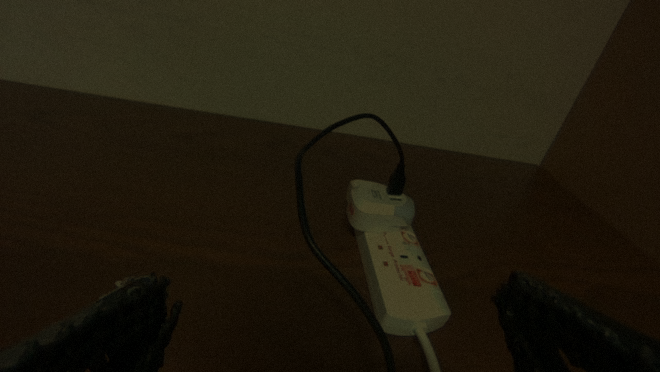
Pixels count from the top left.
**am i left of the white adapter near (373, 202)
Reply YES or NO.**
YES

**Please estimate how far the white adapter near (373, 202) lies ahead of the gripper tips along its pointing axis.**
23.9 cm

